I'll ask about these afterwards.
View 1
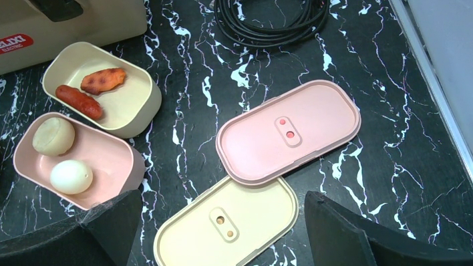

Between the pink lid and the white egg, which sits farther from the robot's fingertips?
white egg
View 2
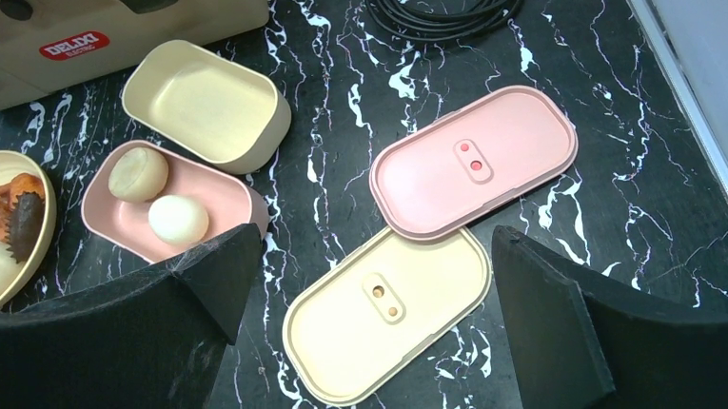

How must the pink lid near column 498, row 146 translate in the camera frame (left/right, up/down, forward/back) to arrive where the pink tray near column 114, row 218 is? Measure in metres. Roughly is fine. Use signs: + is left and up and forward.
[+0.39, -0.07, +0.05]
